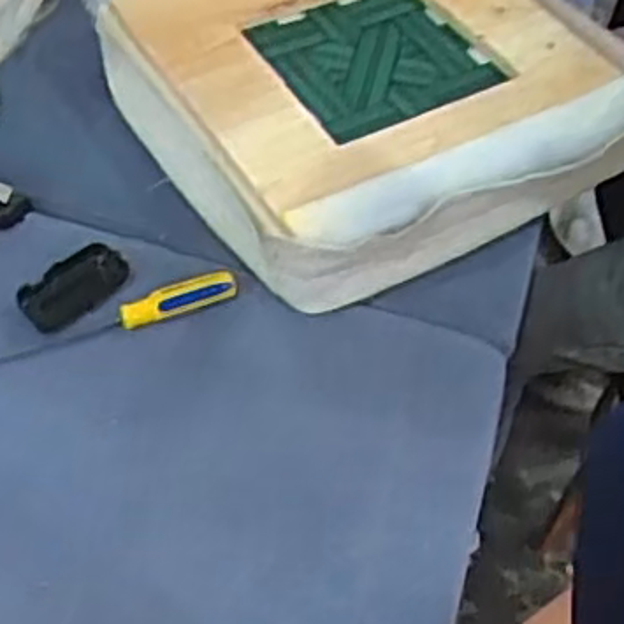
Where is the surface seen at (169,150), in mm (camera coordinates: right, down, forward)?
(-150, -170, 1111)

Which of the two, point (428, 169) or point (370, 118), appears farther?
point (370, 118)

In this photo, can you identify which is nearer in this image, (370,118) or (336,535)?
(336,535)

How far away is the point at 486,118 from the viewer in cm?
110.1

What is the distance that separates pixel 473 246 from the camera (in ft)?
3.57

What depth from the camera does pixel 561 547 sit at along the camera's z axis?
1733mm

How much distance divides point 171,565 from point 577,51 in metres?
0.71

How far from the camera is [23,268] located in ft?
3.37

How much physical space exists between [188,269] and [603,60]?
0.50 metres

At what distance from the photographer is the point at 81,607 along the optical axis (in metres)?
0.81

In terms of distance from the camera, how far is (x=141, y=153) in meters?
1.14

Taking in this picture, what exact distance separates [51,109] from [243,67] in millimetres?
231

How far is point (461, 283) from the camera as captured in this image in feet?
3.56

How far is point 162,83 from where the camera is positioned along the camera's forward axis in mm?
1111

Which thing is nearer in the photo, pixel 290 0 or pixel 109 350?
pixel 109 350

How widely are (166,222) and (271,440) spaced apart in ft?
0.85

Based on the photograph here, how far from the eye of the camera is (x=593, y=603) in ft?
1.30

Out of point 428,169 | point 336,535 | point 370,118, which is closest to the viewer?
point 336,535

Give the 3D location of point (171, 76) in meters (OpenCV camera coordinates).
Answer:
(-0.147, -0.245, 1.108)

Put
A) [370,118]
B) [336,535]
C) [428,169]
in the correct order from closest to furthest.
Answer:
[336,535], [428,169], [370,118]

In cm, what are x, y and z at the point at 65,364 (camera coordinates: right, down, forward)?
(-22.7, 4.8, 95.5)

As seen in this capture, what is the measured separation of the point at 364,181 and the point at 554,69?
28.5 cm

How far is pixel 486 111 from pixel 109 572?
1.966 feet
